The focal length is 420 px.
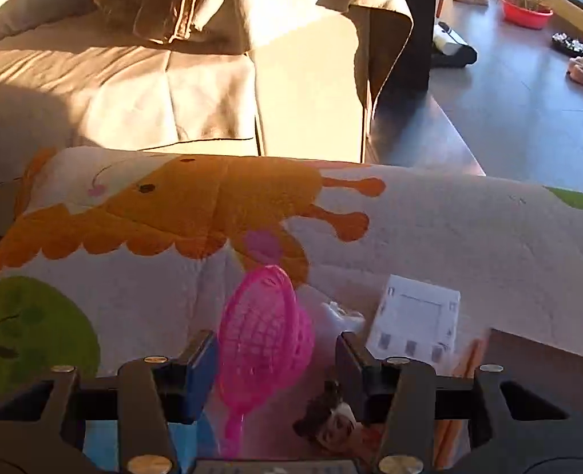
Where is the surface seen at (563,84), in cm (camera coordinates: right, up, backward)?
(124.7, 69.1, -156.9)

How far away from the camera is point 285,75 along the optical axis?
769 mm

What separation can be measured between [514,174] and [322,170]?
1052 millimetres

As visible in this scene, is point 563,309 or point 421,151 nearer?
point 563,309

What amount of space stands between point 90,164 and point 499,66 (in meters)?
1.848

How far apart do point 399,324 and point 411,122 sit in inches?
47.73

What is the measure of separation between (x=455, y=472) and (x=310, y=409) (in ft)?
0.542

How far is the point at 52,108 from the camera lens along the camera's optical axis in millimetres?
753

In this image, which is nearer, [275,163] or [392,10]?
[275,163]

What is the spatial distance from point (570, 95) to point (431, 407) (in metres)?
1.981

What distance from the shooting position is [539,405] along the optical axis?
73 mm

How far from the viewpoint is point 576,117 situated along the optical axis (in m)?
1.393

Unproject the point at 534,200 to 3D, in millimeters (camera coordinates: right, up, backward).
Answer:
(207, 31, -321)

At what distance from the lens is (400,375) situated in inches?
3.57

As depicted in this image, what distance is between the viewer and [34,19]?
1085 mm

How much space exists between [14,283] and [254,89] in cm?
59.9

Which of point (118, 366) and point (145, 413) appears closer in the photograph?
point (145, 413)

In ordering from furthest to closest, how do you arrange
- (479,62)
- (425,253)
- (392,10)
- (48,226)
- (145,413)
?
(479,62)
(392,10)
(48,226)
(425,253)
(145,413)

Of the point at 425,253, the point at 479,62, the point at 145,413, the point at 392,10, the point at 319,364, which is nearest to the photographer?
the point at 145,413

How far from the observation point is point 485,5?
2.286m

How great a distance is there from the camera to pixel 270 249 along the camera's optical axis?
0.999ft

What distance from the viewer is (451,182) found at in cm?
34.2

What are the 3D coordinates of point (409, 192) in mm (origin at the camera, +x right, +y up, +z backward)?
(95, 36, -335)
